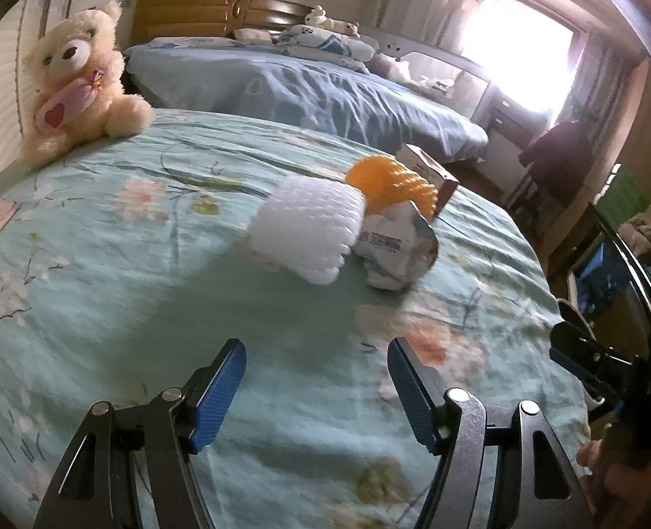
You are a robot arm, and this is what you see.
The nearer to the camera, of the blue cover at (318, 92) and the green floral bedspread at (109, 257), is the green floral bedspread.
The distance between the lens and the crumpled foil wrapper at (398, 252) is 0.173 m.
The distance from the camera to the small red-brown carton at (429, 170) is 0.274 m.
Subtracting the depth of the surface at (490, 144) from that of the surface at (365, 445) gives -1.974 m.
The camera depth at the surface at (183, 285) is 0.143 m.
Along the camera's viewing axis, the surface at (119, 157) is 0.212 m out.
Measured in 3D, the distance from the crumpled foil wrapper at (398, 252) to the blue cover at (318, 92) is 0.434 m.
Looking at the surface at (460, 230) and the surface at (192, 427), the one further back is the surface at (460, 230).
